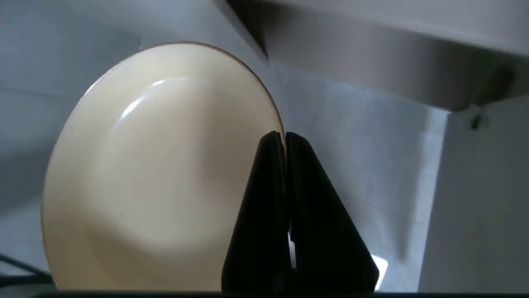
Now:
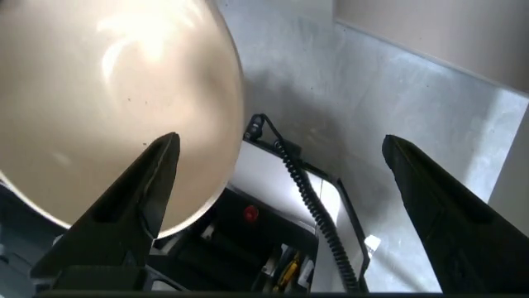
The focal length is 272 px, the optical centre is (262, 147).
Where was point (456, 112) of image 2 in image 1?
[397, 130]
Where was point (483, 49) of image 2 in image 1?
[396, 72]
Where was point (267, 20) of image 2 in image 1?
hidden
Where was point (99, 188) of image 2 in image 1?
out of view
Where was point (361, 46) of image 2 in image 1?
[303, 79]
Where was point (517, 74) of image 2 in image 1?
[429, 91]
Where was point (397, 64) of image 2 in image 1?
[338, 92]
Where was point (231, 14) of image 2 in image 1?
hidden
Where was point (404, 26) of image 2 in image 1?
[326, 60]
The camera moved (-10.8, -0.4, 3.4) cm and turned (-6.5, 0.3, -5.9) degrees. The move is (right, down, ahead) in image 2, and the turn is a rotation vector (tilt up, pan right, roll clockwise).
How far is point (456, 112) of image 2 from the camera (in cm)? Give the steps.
Same point in image 1: (397, 130)
Lens distortion: small
Corrected for the turn = (397, 130) rotated by (6.5, -0.3, 5.9) degrees = (399, 113)
Parallax in x = 399 - 456 = -57 px
Pixels from centre = 399 - 262 = 137 px
Depth = (focal length · move right - pixels from centre · move ahead) / parallax = (272 · (-10.8) - 137 · 3.4) / (-57) = (-2937.6 - 465.8) / (-57) = -3403.4 / (-57) = 59.7 cm
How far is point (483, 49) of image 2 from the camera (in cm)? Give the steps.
Same point in image 1: (396, 72)
Lens distortion: small
Corrected for the turn = (396, 72) rotated by (6.5, -0.3, 5.9) degrees = (408, 53)
Parallax in x = 408 - 483 = -75 px
Pixels from centre = 408 - 262 = 146 px
Depth = (focal length · move right - pixels from centre · move ahead) / parallax = (272 · (-10.8) - 146 · 3.4) / (-75) = (-2937.6 - 496.4) / (-75) = -3434 / (-75) = 45.8 cm
